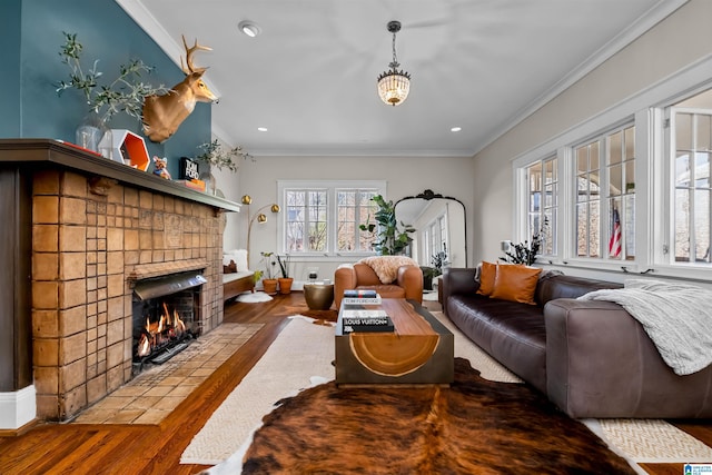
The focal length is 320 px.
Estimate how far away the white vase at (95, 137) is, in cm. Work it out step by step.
Edges: (93, 110), (93, 152)
Actual span ≈ 24.4 cm
Span in pixels = 152 - 110 = 42 px
Distance = focal length × actual span / span in pixels = 320 × 24.4 / 42 = 185.9 cm
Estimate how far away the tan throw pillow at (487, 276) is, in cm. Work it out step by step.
Edges: (489, 262), (485, 296)
Actual span ≈ 35.7 cm
Span in pixels = √((489 - 485)² + (296 - 262)²) = 34 px
Distance = focal length × actual span / span in pixels = 320 × 35.7 / 34 = 336.0 cm
